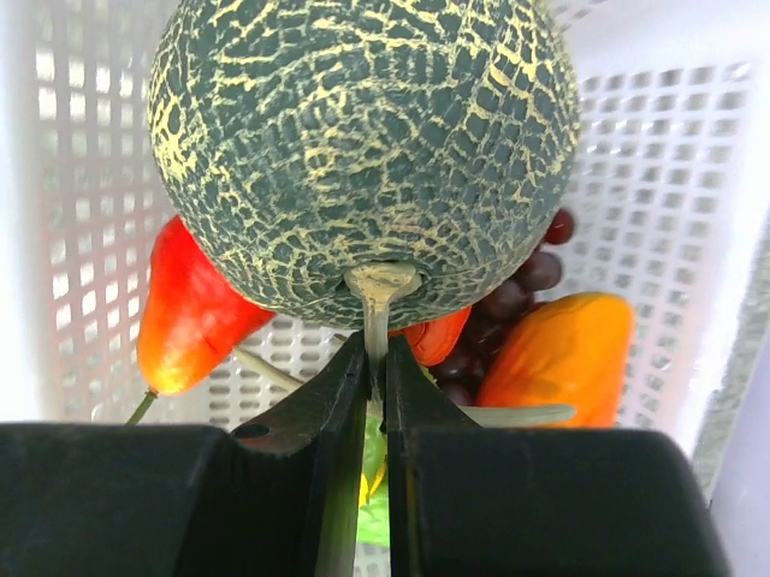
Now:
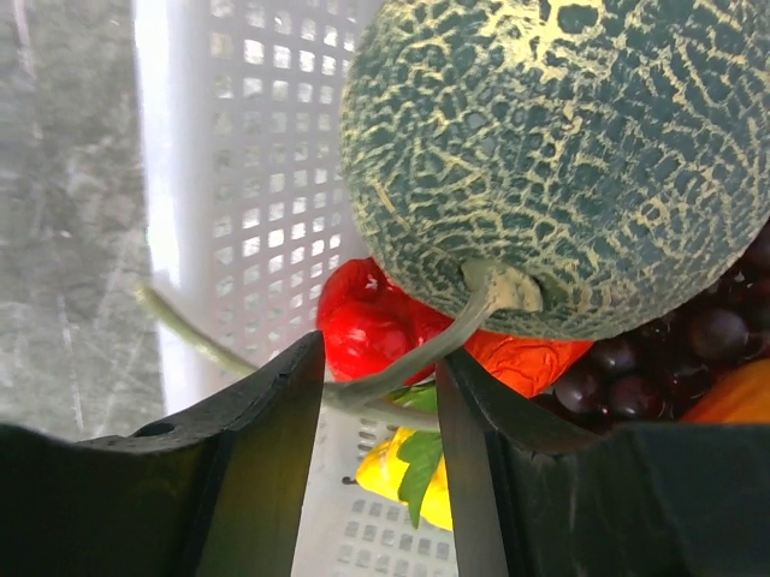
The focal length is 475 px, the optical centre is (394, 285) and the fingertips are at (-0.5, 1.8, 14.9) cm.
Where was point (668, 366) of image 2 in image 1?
[474, 331]
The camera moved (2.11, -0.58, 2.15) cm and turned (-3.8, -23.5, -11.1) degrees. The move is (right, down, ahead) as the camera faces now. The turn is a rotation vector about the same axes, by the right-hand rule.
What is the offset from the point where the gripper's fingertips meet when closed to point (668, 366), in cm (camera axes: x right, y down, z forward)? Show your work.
In image 1: (474, 331)
Lens distortion: small, but there's too little parallax to triangulate reliably
Depth by eye ≈ 18.2 cm
Right of the camera = (x - centre x) · depth / focal length = (668 - 394) · 18.2 / 475 = 10.5 cm
Down from the camera = (y - centre y) · depth / focal length = (366 - 285) · 18.2 / 475 = 3.1 cm
From the fingertips = (right, down, depth) - fingertips = (10.5, 3.1, 18.2) - (-0.5, 1.8, 14.9) = (11.0, 1.3, 3.3) cm
Between the fingers? no
